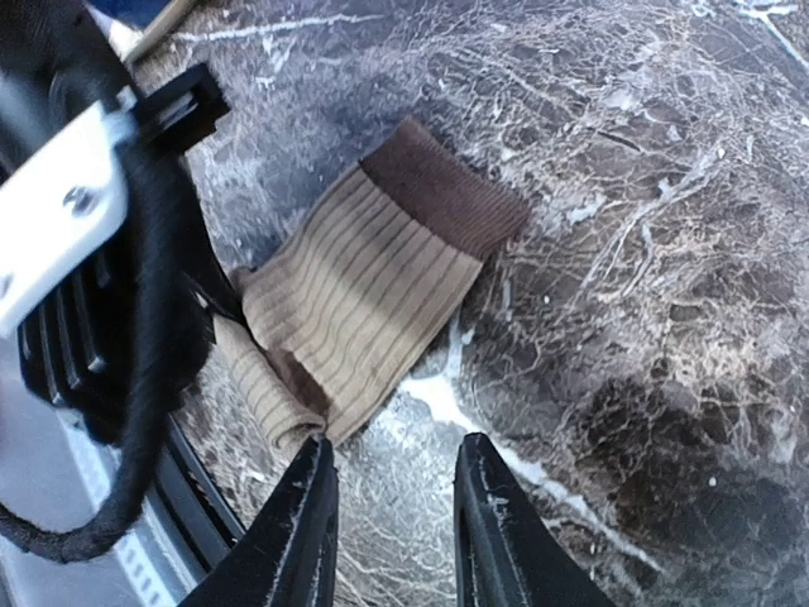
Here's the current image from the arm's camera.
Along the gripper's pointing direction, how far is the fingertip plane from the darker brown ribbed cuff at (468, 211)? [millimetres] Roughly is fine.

100 millimeters

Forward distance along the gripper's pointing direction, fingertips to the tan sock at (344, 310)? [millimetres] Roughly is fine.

82 millimeters

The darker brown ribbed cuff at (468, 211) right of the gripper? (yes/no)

yes

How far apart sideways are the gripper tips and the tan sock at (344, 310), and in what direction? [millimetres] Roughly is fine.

left 20 millimeters

